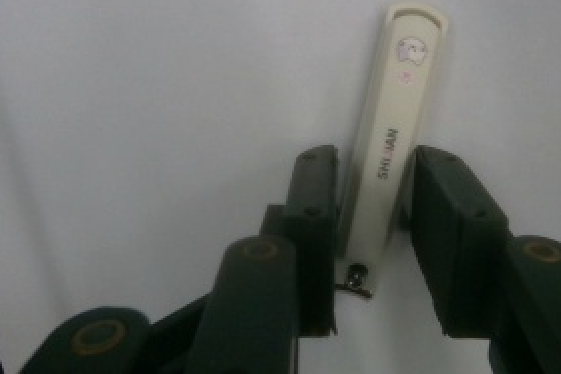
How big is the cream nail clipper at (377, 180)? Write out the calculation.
Actual size ≈ 6.8 cm
Opposite edges: (350, 290), (421, 5)
Size in the image = sqrt((421 - 350)^2 + (290 - 5)^2) = 294 px
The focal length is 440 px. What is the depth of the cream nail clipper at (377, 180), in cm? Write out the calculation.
Depth = focal length * actual size / size in the image = 440 * 6.8 / 294 = 10.2 cm
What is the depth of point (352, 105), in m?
0.11
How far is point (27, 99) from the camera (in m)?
0.11
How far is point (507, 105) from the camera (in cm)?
11.1
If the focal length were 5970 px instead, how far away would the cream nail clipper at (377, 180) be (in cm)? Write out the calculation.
Depth = focal length * actual size / size in the image = 5970 * 6.8 / 294 = 138.1 cm
